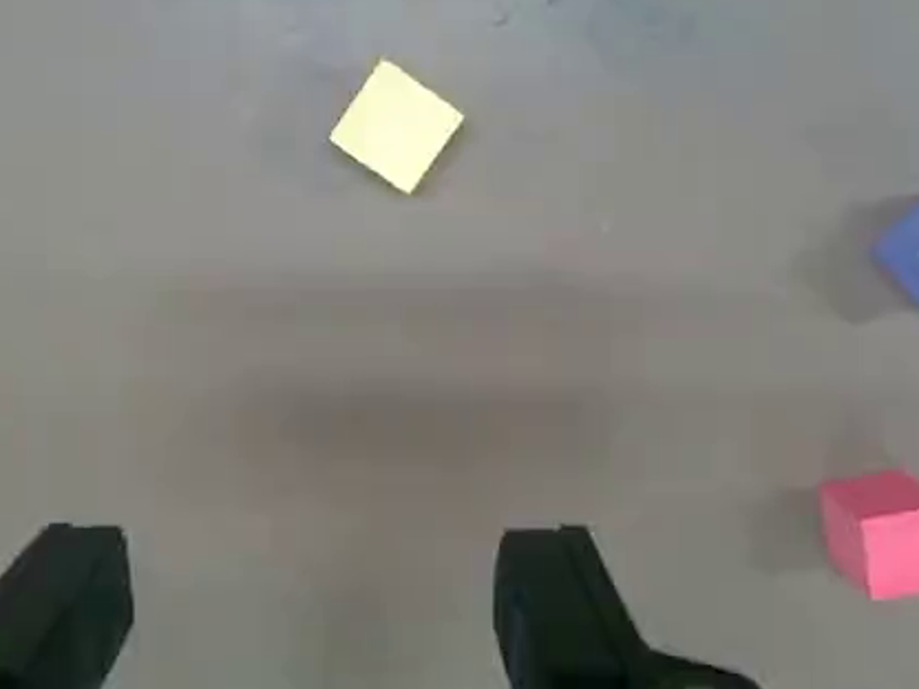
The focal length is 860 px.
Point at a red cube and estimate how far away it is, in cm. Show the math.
Position in the image: (889, 531)
Opposite edges: (882, 474), (899, 594)
Size in the image = √((899 - 882)² + (594 - 474)²) = 121 px
True size ≈ 8.1 cm
Distance from the camera = focal length × true size / size in the image = 860 × 8.1 / 121 = 57.6 cm
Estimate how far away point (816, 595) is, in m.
0.641
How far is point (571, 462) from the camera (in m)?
0.625
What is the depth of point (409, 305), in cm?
60.5
